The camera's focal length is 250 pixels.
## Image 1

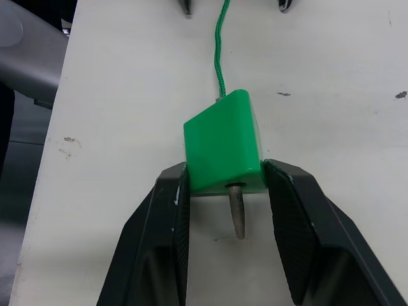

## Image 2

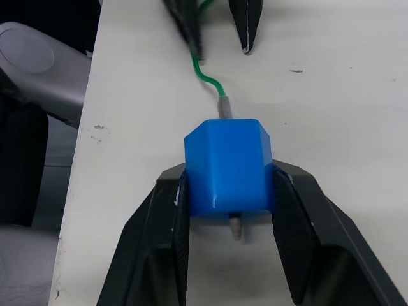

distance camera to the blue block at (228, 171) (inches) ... 3.1
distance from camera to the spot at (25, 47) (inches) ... 11.3
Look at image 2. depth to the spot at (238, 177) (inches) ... 3.0
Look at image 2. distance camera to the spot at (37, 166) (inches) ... 13.5
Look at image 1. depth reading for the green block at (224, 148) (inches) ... 3.3
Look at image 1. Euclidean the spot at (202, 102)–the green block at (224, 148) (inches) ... 1.4
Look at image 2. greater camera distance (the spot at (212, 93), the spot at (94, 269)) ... spot at (212, 93)
